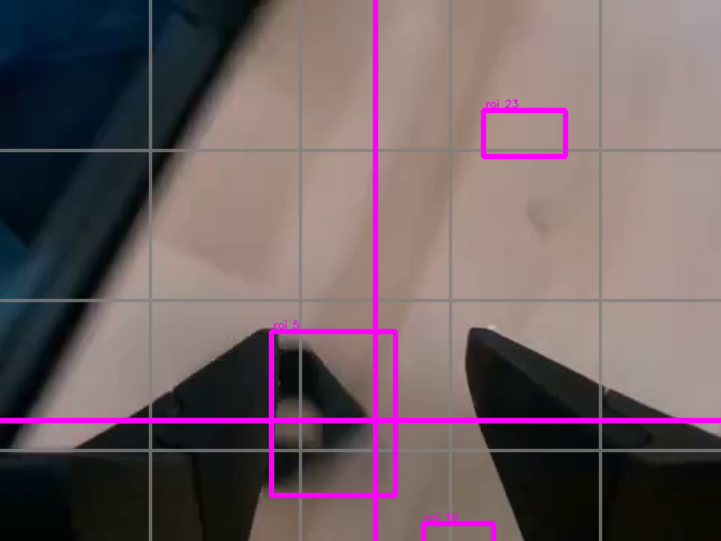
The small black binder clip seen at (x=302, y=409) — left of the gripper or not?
yes
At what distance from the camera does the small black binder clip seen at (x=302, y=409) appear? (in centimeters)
Looking through the camera, the small black binder clip seen at (x=302, y=409) is about 14.2 cm away.
